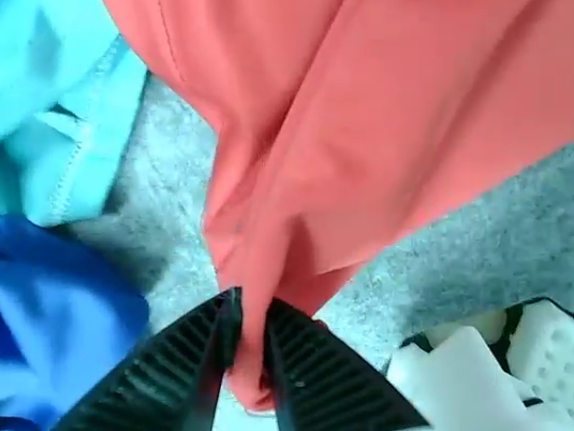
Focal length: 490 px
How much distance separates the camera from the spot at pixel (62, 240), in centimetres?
19.2 cm.

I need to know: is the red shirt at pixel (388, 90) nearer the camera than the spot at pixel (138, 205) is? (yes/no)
Yes.

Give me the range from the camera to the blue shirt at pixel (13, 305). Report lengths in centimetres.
15.8 cm.

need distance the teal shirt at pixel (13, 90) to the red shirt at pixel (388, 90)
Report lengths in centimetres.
11.9 cm.

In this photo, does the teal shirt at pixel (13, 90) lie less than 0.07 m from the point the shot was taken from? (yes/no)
No.

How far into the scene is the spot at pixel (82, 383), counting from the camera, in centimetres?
17.1 cm.

